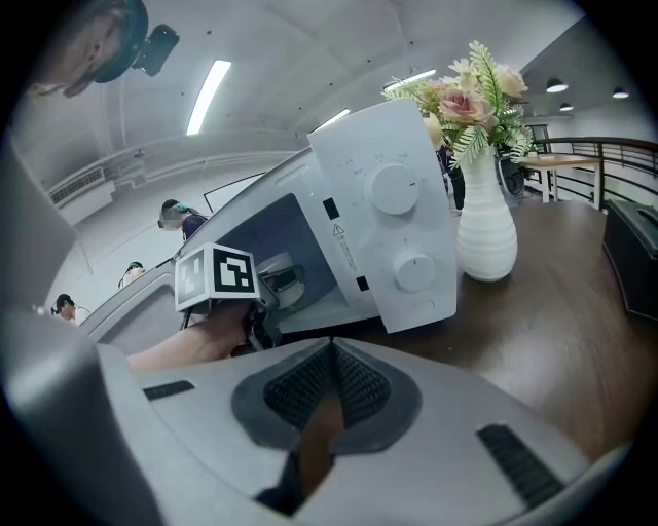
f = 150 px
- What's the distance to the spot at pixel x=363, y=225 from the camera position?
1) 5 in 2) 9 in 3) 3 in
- 1) 5 in
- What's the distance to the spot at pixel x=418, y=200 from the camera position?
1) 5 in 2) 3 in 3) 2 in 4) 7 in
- 1) 5 in
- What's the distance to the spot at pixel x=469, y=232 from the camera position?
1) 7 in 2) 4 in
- 1) 7 in
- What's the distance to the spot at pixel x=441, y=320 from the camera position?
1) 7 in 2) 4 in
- 1) 7 in
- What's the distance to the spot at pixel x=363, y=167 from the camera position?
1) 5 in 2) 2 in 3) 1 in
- 1) 5 in
